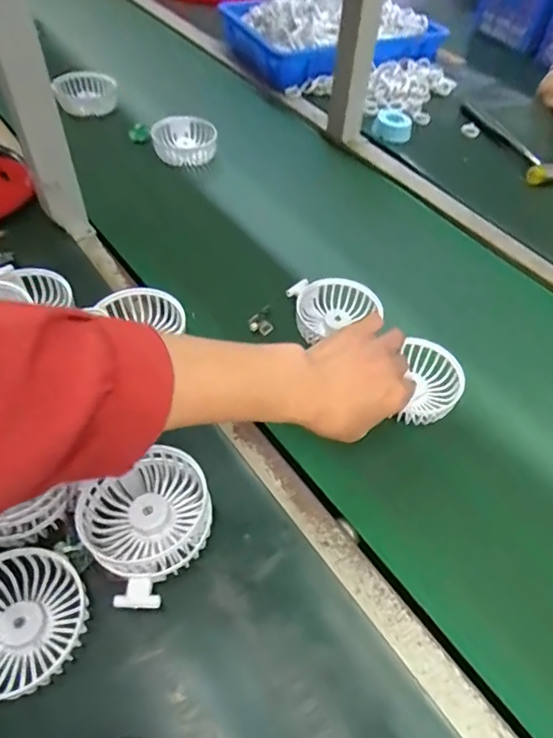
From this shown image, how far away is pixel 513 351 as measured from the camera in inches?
38.73

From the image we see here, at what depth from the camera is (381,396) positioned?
0.372 m

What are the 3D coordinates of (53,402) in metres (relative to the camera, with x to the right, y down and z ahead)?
(-0.100, 0.015, 0.230)

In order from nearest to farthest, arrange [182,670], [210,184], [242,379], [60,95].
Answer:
1. [242,379]
2. [182,670]
3. [60,95]
4. [210,184]

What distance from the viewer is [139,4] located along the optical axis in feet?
2.831

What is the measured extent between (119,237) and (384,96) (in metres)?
0.578

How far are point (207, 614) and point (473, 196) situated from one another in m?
0.829

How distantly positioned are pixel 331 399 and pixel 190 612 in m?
0.182

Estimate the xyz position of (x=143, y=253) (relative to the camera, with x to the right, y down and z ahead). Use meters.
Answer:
(-0.293, -0.254, 1.148)

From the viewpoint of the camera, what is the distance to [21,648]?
13.11 inches

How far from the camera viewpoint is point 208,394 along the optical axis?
11.78 inches

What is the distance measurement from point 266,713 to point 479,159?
88.0cm

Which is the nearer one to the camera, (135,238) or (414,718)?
(414,718)

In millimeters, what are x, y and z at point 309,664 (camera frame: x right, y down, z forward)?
(22, 200, 333)

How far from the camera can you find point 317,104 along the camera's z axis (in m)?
0.873

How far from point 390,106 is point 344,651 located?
0.808 m

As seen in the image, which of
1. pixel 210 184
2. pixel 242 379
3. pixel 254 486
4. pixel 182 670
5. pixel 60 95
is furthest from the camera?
pixel 210 184

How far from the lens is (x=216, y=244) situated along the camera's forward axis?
120.1 centimetres

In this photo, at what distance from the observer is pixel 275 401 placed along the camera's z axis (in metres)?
0.319

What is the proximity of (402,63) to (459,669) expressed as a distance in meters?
0.930

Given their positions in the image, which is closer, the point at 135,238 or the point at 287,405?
the point at 287,405

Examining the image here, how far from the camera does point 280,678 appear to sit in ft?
1.082

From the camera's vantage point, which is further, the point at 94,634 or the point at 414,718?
the point at 94,634
